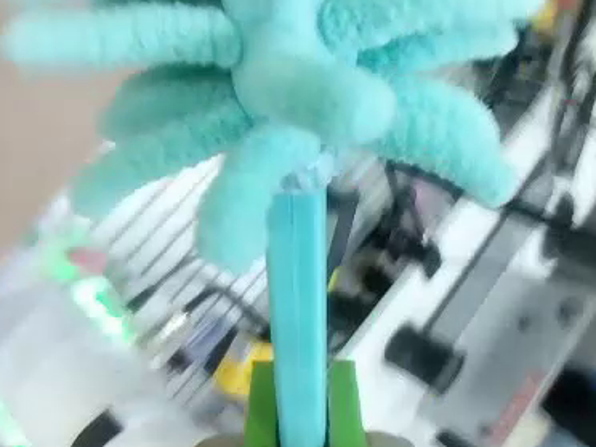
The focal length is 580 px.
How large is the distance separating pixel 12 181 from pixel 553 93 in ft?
2.91

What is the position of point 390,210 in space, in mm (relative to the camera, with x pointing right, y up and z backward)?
(130, 19, -815)

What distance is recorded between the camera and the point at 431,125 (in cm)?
9.1

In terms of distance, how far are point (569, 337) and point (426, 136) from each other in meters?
0.96

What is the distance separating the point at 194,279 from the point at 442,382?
0.42m

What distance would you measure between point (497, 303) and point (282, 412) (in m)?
1.02

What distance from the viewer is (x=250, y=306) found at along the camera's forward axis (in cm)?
72.6

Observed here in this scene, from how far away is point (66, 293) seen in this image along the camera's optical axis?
19.75 inches

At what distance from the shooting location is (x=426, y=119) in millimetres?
92

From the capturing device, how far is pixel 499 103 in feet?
3.13

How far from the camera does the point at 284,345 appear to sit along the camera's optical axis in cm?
10.3

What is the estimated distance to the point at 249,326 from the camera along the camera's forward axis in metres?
0.74

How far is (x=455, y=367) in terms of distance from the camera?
83.2cm

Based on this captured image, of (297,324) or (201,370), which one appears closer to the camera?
(297,324)

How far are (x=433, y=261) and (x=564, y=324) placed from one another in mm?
314

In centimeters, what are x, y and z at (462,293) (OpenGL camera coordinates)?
(27.6, -11.7, -94.5)

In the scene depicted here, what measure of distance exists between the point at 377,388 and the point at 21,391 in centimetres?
56.7

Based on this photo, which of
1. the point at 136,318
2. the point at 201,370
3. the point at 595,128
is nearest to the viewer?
the point at 136,318

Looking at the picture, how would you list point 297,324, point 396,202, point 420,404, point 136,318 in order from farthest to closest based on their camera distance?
point 420,404, point 396,202, point 136,318, point 297,324

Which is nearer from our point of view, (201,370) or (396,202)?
(201,370)

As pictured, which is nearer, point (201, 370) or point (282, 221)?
point (282, 221)

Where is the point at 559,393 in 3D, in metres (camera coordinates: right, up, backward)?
(0.778, -0.497, -1.552)

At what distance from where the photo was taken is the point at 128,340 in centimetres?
49.9
